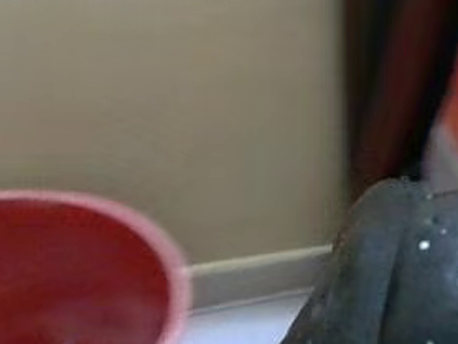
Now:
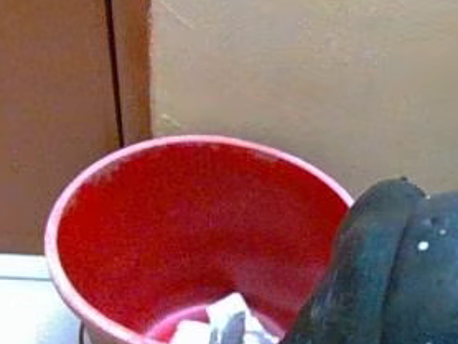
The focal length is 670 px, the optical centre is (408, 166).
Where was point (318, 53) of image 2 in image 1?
[79, 84]
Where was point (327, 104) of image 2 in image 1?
[105, 134]
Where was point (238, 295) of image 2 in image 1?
out of view
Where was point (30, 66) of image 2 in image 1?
out of view
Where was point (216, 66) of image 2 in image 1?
out of view
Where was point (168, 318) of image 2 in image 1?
out of view
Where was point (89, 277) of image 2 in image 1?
out of view
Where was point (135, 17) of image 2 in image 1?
out of view
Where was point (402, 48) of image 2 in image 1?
[170, 63]
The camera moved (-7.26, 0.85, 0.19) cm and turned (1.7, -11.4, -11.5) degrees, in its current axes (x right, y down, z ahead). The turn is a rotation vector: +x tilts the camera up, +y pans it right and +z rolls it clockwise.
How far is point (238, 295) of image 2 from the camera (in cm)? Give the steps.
Same point in image 1: out of view, so can't triangulate
Depth ~ 81.8 cm
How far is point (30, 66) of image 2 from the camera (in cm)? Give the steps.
Same point in image 1: out of view, so can't triangulate
Depth ~ 68.1 cm
